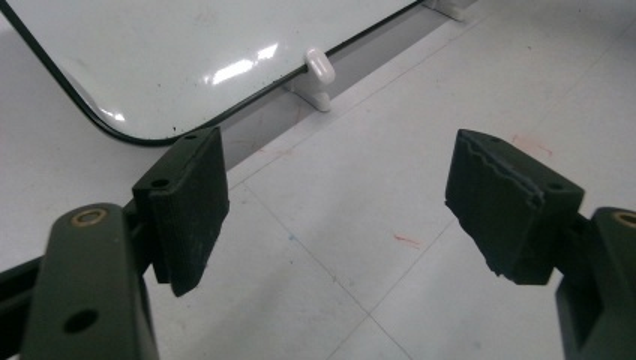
Question: what is distance of the white clip at (x=321, y=68) to the camera
In millimeters, please. Tell me briefly.
Answer: Close to 184 mm.

Question: please estimate depth for pixel (x=318, y=201)
In millimeters, please. Answer in a sentence.
Answer: Pixel (x=318, y=201) sits about 173 mm away.

Question: Between pixel (x=380, y=332) and pixel (x=462, y=246), what's closest to the camera? Answer in a sentence.
Answer: Pixel (x=380, y=332) is nearer.

Question: What's the depth of pixel (x=528, y=165) in this frame? In millimeters, please. Tell me briefly.
Answer: Looks like 82 mm.

Question: How much distance separates the camera from pixel (x=170, y=47)? In millimeters, please. Tell me briefly.
Answer: 149 mm, roughly.

